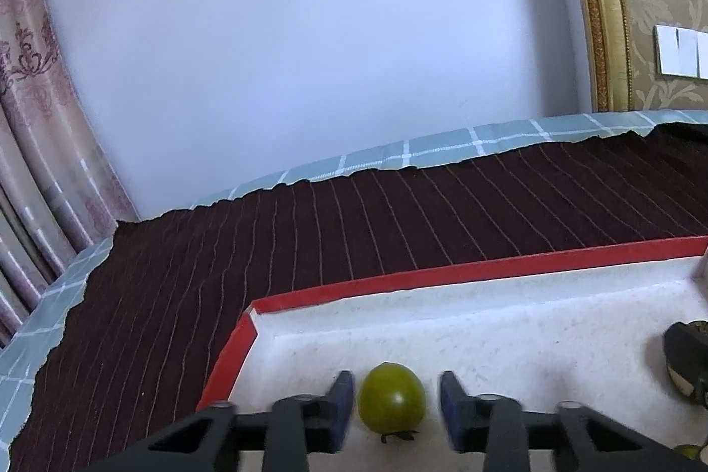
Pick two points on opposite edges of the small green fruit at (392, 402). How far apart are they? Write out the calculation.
Actual size: about 3.7 cm
Edge pixels: (392, 362), (392, 437)
Size in the image = 437 - 362 = 75 px
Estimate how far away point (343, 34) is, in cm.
59.3
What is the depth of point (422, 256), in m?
0.288
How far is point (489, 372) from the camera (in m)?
0.195
